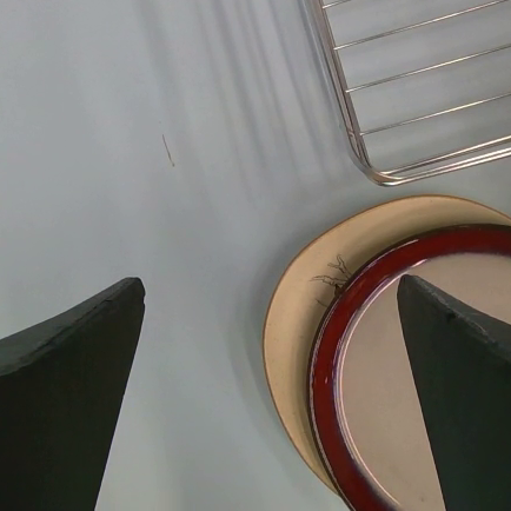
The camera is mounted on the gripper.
Prompt: Is the target, the plates at (383, 387), left or right of where the fingers are?
Response: right

Prompt: How far away does the plates at (383, 387) sit from the point where this was shot? (in inches)
Response: 11.5

